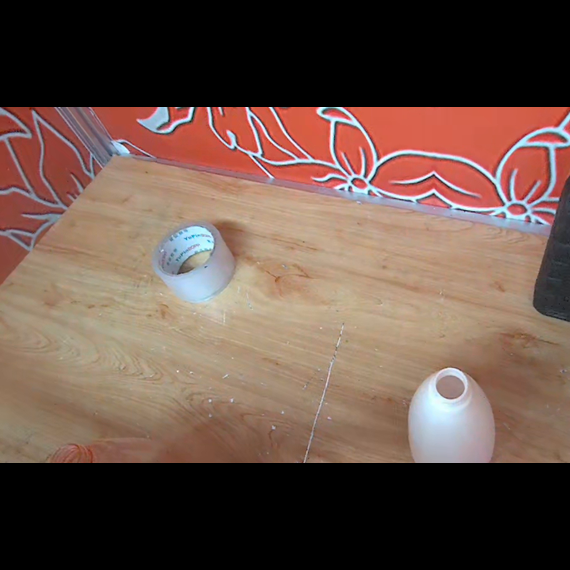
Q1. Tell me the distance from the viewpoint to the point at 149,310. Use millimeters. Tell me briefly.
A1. Its depth is about 629 millimetres.

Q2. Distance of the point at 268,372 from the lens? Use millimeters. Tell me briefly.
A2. I'd say 508 millimetres.

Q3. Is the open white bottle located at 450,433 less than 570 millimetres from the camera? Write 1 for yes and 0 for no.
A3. 1

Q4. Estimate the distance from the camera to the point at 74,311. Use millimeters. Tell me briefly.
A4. Depth: 672 millimetres.

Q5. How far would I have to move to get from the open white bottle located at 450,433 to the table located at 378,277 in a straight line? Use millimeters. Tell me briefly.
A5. I get 272 millimetres.

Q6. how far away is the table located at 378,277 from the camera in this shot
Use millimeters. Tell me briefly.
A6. Its depth is about 538 millimetres.

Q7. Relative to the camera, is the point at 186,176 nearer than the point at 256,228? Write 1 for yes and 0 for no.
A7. 0

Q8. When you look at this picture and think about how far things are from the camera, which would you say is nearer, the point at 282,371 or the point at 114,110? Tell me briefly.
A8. It looks like the point at 282,371 is nearer.

